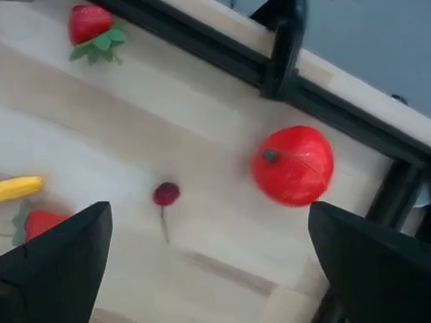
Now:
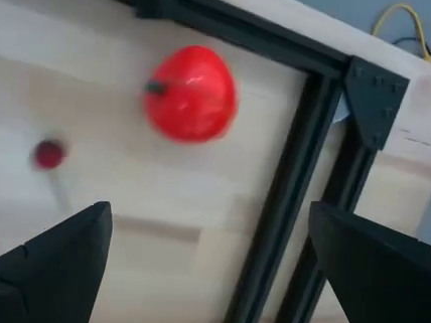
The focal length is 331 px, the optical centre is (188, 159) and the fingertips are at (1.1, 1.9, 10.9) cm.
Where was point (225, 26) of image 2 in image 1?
[330, 112]
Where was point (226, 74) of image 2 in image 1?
[329, 153]
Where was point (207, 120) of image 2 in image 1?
[306, 189]
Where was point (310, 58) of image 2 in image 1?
[400, 148]
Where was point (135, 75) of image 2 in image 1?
[247, 142]
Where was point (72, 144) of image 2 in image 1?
[184, 189]
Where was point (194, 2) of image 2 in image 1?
[309, 91]
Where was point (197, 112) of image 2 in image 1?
[300, 182]
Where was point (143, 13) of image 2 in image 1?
[265, 94]
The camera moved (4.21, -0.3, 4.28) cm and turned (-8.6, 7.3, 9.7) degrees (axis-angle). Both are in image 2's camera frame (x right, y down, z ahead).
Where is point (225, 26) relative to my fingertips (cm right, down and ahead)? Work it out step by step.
In image 1: (330, 112)
Lens distortion: small
With the camera's turn undone = (330, 112) rotated by (8.6, -7.3, -9.7) degrees = (273, 43)
Parallax in x = 273 − 225 = 48 px
Pixels from centre = 273 − 188 = 85 px
Depth = (focal length × move right − pixels from centre × move ahead) ÷ parallax = (331 × 4.21 − 85 × 4.28) ÷ 48 = (1393.51 − 363.8) ÷ 48 = 1029.71 ÷ 48 = 21.5 cm
Right of the camera = (x − centre x) × depth ÷ focal length = (225 − 188) × 21.5 ÷ 331 = 2.4 cm
Down from the camera = (y − centre y) × depth ÷ focal length = (26 − 159) × 21.5 ÷ 331 = -8.6 cm
Offset = (right, down, depth) − fingertips = (2.4, -8.6, 21.5) − (1.1, 1.9, 10.9) = (1.3, -10.5, 10.6) cm
Between the fingers? no
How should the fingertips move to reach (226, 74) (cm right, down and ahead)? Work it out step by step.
In image 1: (329, 153)
Lens distortion: small
With the camera's turn undone = (329, 153) rotated by (8.6, -7.3, -9.7) degrees = (277, 85)
Parallax in x = 277 − 226 = 51 px
Pixels from centre = 277 − 188 = 89 px
Depth = (focal length × move right − pixels from centre × move ahead) ÷ parallax = (331 × 4.21 − 89 × 4.28) ÷ 51 = (1393.51 − 380.92) ÷ 51 = 1012.59 ÷ 51 = 19.9 cm
Right of the camera = (x − centre x) × depth ÷ focal length = (226 − 188) × 19.9 ÷ 331 = 2.3 cm
Down from the camera = (y − centre y) × depth ÷ focal length = (74 − 159) × 19.9 ÷ 331 = -5.1 cm
Offset = (right, down, depth) − fingertips = (2.3, -5.1, 19.9) − (1.1, 1.9, 10.9) = (1.2, -7.0, 9.0) cm
Between the fingers? no
